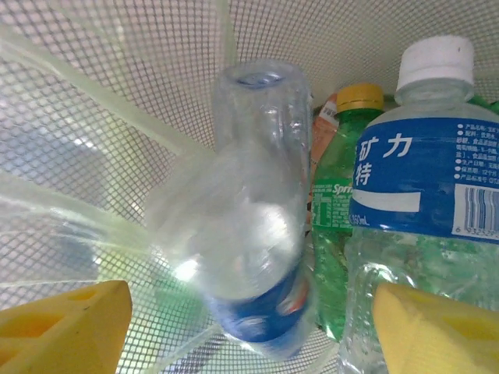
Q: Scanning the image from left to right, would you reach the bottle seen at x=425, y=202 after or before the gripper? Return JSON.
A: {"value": "after"}
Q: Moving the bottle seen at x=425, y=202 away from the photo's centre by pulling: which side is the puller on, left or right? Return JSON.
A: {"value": "right"}
